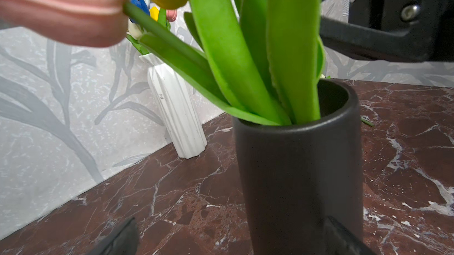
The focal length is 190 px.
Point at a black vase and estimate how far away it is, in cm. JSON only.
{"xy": [300, 165], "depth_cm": 8.7}
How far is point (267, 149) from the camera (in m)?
0.089
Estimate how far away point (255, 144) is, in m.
0.091
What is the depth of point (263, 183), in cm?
9.9
